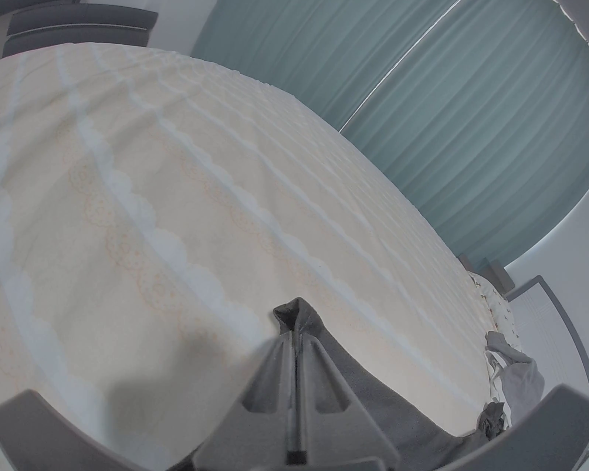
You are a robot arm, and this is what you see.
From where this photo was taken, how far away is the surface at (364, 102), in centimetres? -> 107.8
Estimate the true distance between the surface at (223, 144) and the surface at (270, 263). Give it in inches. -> 5.7
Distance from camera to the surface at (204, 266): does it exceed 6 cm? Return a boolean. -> true
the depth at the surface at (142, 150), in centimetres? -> 11.8
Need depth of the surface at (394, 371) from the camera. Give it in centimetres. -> 12.8
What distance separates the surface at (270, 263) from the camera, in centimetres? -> 12.9
